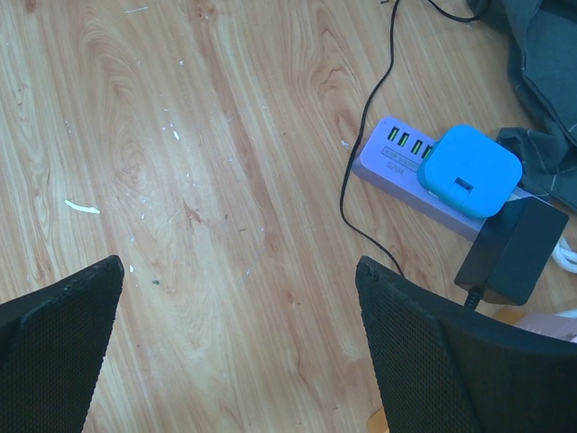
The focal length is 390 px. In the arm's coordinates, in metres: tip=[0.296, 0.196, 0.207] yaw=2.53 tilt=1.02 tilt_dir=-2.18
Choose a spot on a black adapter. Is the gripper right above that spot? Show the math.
Black adapter: at (518, 236)
Going straight down, the gripper lands at: (244, 270)
Error right in the picture: about 0.186 m
Error up in the picture: about 0.023 m
Picture right, in the arm's axes = (cos(yaw), sin(yaw)) = (cos(2.53), sin(2.53)) = (-0.819, 0.574)
Picture up, in the arm's axes = (-sin(yaw), cos(yaw)) = (-0.574, -0.819)
Move = error right * picture right + error up * picture up = 0.186 * (-0.819, 0.574) + 0.023 * (-0.574, -0.819) = (-0.166, 0.088) m
New position = tip + move = (0.296, 0.196) + (-0.166, 0.088) = (0.130, 0.284) m
Length of the move = sqrt((-0.166)^2 + 0.088^2) = 0.188 m
Lined up (within 0.02 m)? 0.188 >= 0.02, so no
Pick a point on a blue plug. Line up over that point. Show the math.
Blue plug: at (471, 170)
Going straight down, the gripper lands at: (244, 270)
Error right in the picture: about 0.172 m
Error up in the picture: about 0.075 m
Picture right, in the arm's axes = (cos(yaw), sin(yaw)) = (cos(2.53), sin(2.53)) = (-0.819, 0.574)
Picture up, in the arm's axes = (-sin(yaw), cos(yaw)) = (-0.574, -0.819)
Move = error right * picture right + error up * picture up = 0.172 * (-0.819, 0.574) + 0.075 * (-0.574, -0.819) = (-0.184, 0.037) m
New position = tip + move = (0.296, 0.196) + (-0.184, 0.037) = (0.112, 0.233) m
Length of the move = sqrt((-0.184)^2 + 0.037^2) = 0.188 m
Already lined up (within 0.02 m)? 0.188 >= 0.02, so no
